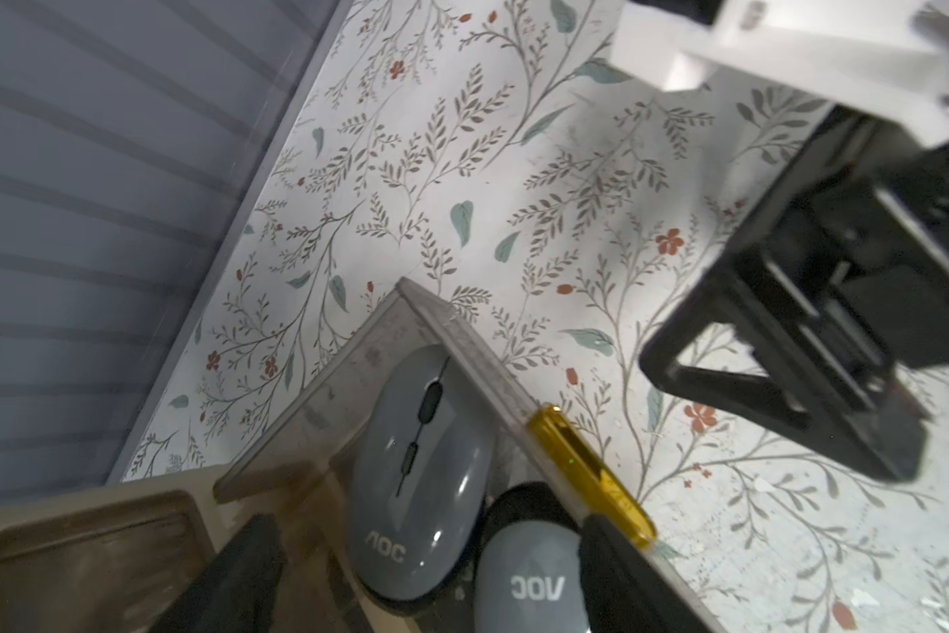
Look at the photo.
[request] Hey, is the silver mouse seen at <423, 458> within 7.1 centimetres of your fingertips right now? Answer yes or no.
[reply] no
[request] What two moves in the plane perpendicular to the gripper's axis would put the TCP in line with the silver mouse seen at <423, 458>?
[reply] left: 0.1 centimetres / down: 5.9 centimetres
